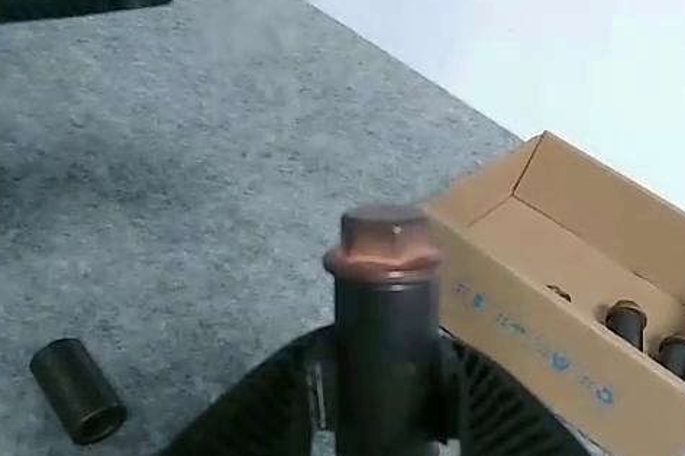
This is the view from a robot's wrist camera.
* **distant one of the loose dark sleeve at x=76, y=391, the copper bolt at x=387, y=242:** loose dark sleeve
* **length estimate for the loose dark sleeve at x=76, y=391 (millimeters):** 38
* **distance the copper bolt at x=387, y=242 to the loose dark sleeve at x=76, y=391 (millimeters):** 155
